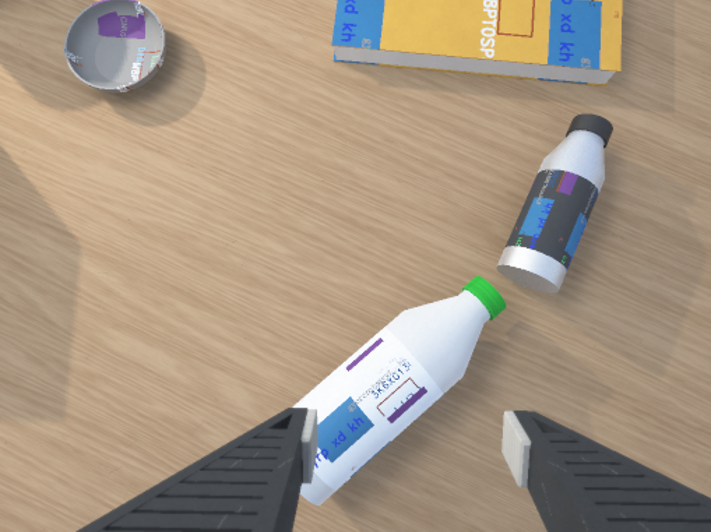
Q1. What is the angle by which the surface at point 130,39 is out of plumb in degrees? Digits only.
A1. 90

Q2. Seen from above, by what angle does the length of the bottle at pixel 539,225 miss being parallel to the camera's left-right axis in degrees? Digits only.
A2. 64

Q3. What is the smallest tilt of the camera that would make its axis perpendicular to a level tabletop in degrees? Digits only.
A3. 10

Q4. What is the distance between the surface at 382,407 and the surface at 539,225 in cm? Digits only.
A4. 16.4

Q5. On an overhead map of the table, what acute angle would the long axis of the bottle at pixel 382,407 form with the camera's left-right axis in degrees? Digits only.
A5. 41

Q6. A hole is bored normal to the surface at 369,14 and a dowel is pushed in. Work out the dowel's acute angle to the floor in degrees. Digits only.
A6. 90

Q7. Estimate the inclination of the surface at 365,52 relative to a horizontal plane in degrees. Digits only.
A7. 89

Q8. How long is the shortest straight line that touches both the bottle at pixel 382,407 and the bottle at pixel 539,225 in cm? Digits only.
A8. 1.9

